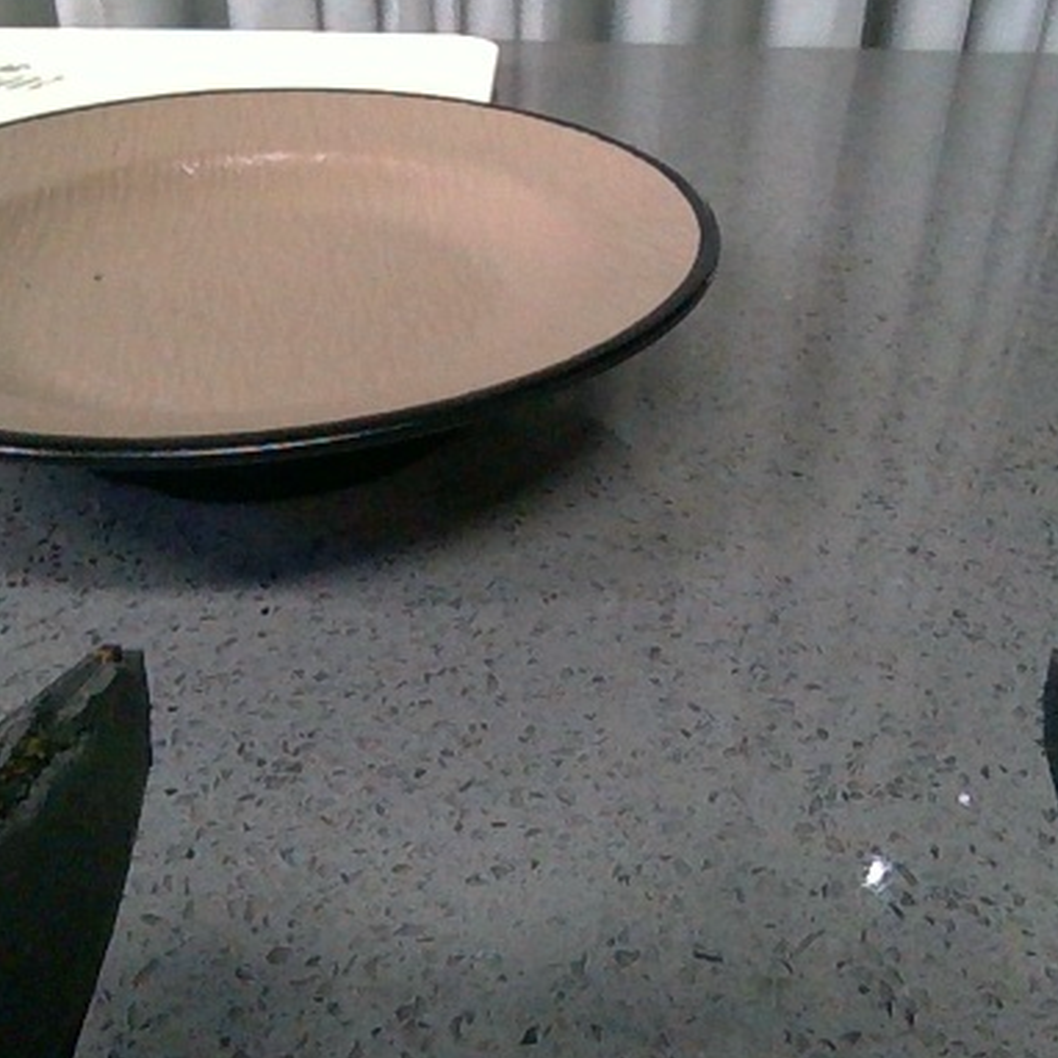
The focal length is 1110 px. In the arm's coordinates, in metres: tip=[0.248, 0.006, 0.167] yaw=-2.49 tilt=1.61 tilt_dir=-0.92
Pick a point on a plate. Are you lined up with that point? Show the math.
Plate: at (184, 281)
Where the gripper would land, going straight down: below the image
Gap right in the image ≈ -0.093 m
Gap up in the image ≈ 0.213 m
Image right, in the arm's axes = (cos(yaw), sin(yaw)) = (cos(-2.49), sin(-2.49)) = (-0.795, -0.606)
Image up, in the arm's axes = (-sin(yaw), cos(yaw)) = (0.606, -0.795)
Move = gap right × image right + gap up × image up = -0.093 × (-0.795, -0.606) + 0.213 × (0.606, -0.795) = (0.203, -0.113) m
New position = tip + move = (0.248, 0.006) + (0.203, -0.113) = (0.451, -0.107) m
Length of the move = √(0.203² + (-0.113)²) = 0.232 m
Lined up (within 0.02 m)? 0.232 ≥ 0.02, so no
